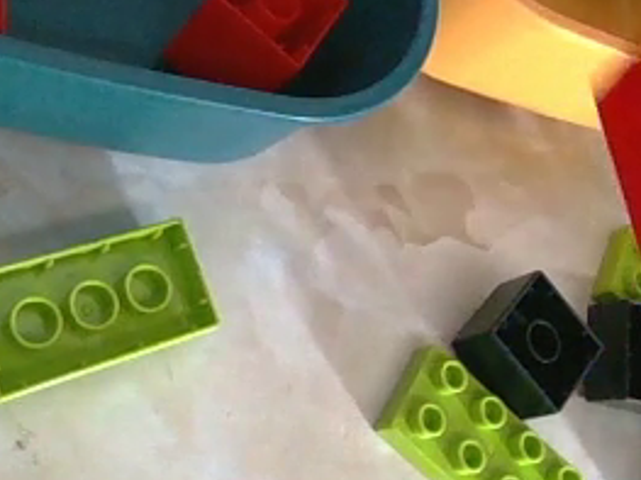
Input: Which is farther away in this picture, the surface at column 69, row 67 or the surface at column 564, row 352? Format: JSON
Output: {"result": "surface at column 564, row 352"}
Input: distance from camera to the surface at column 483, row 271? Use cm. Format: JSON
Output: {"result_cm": 33.1}
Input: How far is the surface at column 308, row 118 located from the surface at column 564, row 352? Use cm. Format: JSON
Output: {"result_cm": 12.8}
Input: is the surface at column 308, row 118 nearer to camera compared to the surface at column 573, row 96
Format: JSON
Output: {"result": true}
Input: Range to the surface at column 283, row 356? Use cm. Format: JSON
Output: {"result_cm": 28.3}
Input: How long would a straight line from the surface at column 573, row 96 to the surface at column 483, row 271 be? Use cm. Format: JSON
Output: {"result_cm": 6.8}
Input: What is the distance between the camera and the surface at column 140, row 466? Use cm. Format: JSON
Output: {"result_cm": 25.2}
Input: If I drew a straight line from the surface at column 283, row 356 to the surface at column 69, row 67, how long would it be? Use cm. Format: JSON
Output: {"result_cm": 11.7}
